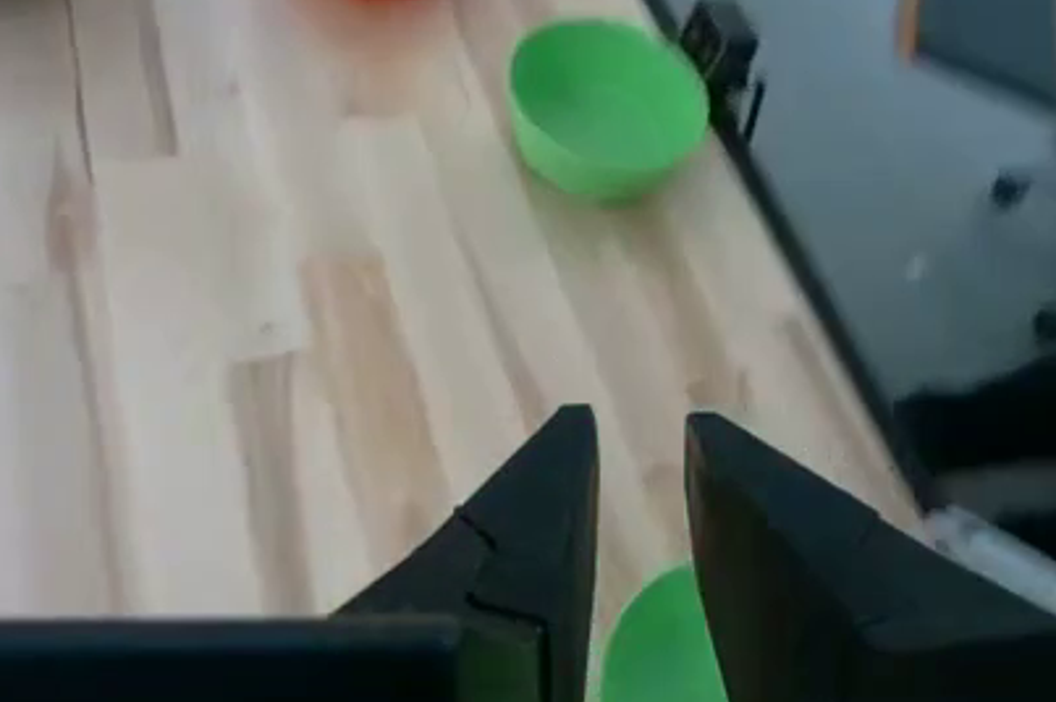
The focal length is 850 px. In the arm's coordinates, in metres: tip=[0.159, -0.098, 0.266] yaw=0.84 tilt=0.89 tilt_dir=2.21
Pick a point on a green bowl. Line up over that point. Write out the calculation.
Green bowl: pixel (606, 87)
Where the gripper would land: (433, 670)
Error right in the picture ≈ 0.073 m
Error up in the picture ≈ 0.307 m
Picture right, in the arm's axes = (cos(yaw), sin(yaw)) = (cos(0.84), sin(0.84)) = (0.667, 0.745)
Picture up, in the arm's axes = (-sin(yaw), cos(yaw)) = (-0.745, 0.667)
Move = error right · picture right + error up · picture up = 0.073 · (0.667, 0.745) + 0.307 · (-0.745, 0.667) = (-0.180, 0.259) m
Goal = tip + move = (0.159, -0.098) + (-0.180, 0.259) = (-0.021, 0.161) m
Length of the move = √((-0.180)² + 0.259²) = 0.315 m
Already lined up (within 0.02 m)? 0.315 ≥ 0.02, so no
